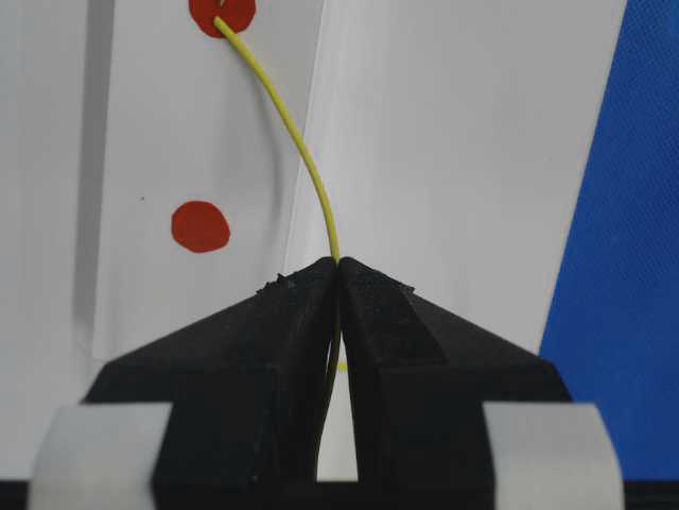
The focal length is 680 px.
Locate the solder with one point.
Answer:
[302, 148]

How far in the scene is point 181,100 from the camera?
180 mm

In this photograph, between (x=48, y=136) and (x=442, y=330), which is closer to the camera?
(x=442, y=330)

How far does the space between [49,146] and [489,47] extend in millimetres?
137

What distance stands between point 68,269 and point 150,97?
0.222ft

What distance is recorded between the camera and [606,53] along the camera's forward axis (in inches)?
8.08

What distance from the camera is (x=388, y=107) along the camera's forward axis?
0.21 meters

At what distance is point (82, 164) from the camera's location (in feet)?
0.68

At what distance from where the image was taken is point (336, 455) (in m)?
0.23

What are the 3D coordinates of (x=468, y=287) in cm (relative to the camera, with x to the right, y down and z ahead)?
(4.6, 1.2, 22.2)

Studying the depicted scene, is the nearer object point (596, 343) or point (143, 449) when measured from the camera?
point (143, 449)

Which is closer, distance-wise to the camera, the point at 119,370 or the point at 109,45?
the point at 119,370

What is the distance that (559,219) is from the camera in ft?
0.71

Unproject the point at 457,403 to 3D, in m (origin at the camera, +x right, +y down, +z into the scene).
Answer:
(0.014, 0.016, 0.070)

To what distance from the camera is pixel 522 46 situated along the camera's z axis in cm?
20.4

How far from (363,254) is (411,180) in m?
0.03

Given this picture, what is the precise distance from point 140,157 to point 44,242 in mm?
53

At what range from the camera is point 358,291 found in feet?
0.41
